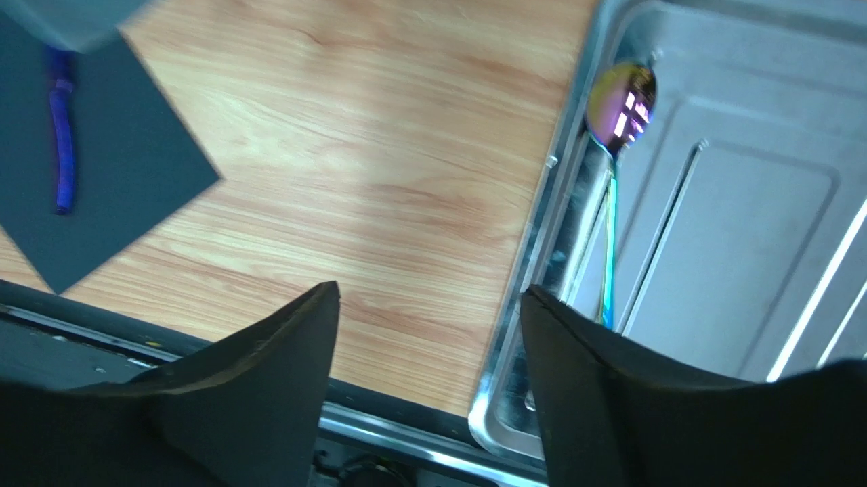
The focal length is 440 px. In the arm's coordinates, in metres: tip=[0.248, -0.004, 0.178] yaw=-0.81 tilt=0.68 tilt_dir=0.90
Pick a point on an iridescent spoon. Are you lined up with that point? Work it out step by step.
Iridescent spoon: at (622, 105)
Where the gripper would land if it went straight down: (455, 219)
Gap right in the picture ≈ 0.099 m
Gap up in the picture ≈ 0.072 m
Picture right, in the arm's axes = (cos(yaw), sin(yaw)) = (cos(-0.81), sin(-0.81)) = (0.689, -0.724)
Picture up, in the arm's axes = (-sin(yaw), cos(yaw)) = (0.724, 0.689)
Move = gap right × picture right + gap up × picture up = 0.099 × (0.689, -0.724) + 0.072 × (0.724, 0.689) = (0.120, -0.022) m
Goal = tip + move = (0.248, -0.004) + (0.120, -0.022) = (0.368, -0.026) m
Distance to move = √(0.120² + (-0.022)²) = 0.122 m
Lined up (within 0.02 m)? 0.122 ≥ 0.02, so no
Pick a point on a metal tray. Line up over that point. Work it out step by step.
Metal tray: at (733, 203)
Where the gripper would land if it went straight down: (455, 219)
Gap right in the picture ≈ 0.177 m
Gap up in the picture ≈ 0.012 m
Picture right, in the arm's axes = (cos(yaw), sin(yaw)) = (cos(-0.81), sin(-0.81)) = (0.689, -0.724)
Picture up, in the arm's axes = (-sin(yaw), cos(yaw)) = (0.724, 0.689)
Move = gap right × picture right + gap up × picture up = 0.177 × (0.689, -0.724) + 0.012 × (0.724, 0.689) = (0.131, -0.120) m
Goal = tip + move = (0.248, -0.004) + (0.131, -0.120) = (0.379, -0.124) m
Distance to move = √(0.131² + (-0.120)²) = 0.178 m
Lined up before the move (within 0.02 m)? 0.178 ≥ 0.02, so no
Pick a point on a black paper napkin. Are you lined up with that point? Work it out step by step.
Black paper napkin: at (112, 193)
Where the gripper would land if it went straight down: (455, 219)
Gap right in the picture ≈ -0.271 m
Gap up in the picture ≈ 0.019 m
Picture right, in the arm's axes = (cos(yaw), sin(yaw)) = (cos(-0.81), sin(-0.81)) = (0.689, -0.724)
Picture up, in the arm's axes = (-sin(yaw), cos(yaw)) = (0.724, 0.689)
Move = gap right × picture right + gap up × picture up = -0.271 × (0.689, -0.724) + 0.019 × (0.724, 0.689) = (-0.173, 0.209) m
Goal = tip + move = (0.248, -0.004) + (-0.173, 0.209) = (0.075, 0.205) m
Distance to move = √((-0.173)² + 0.209²) = 0.271 m
Lined up (within 0.02 m)? 0.271 ≥ 0.02, so no
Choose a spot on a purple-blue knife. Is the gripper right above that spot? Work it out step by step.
Purple-blue knife: at (63, 152)
Where the gripper would land if it went straight down: (455, 219)
Gap right in the picture ≈ -0.305 m
Gap up in the picture ≈ 0.051 m
Picture right, in the arm's axes = (cos(yaw), sin(yaw)) = (cos(-0.81), sin(-0.81)) = (0.689, -0.724)
Picture up, in the arm's axes = (-sin(yaw), cos(yaw)) = (0.724, 0.689)
Move = gap right × picture right + gap up × picture up = -0.305 × (0.689, -0.724) + 0.051 × (0.724, 0.689) = (-0.173, 0.256) m
Goal = tip + move = (0.248, -0.004) + (-0.173, 0.256) = (0.075, 0.252) m
Distance to move = √((-0.173)² + 0.256²) = 0.309 m
Lined up (within 0.02 m)? 0.309 ≥ 0.02, so no
